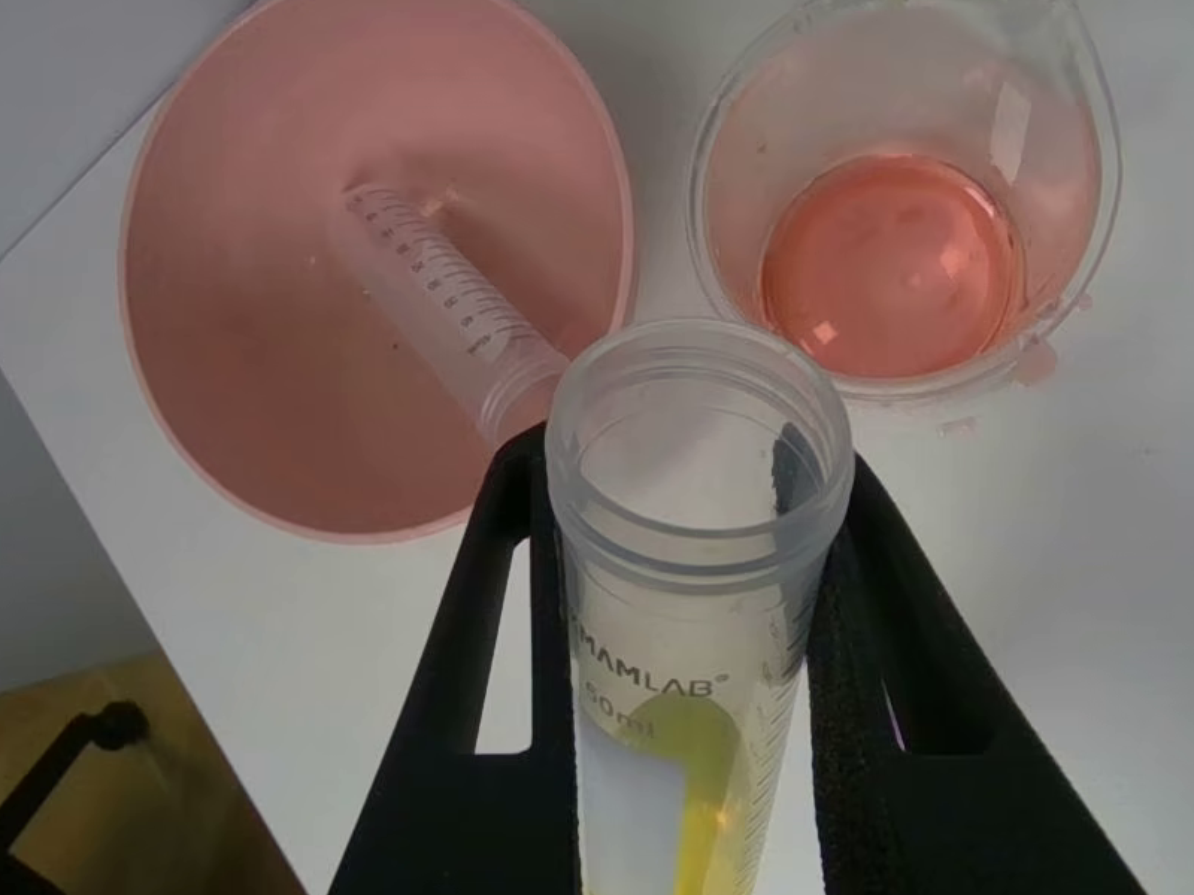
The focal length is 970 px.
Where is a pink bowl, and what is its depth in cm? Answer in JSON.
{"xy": [393, 79], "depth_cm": 28.6}
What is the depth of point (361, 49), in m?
0.27
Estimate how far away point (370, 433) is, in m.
0.31
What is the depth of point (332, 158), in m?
0.30
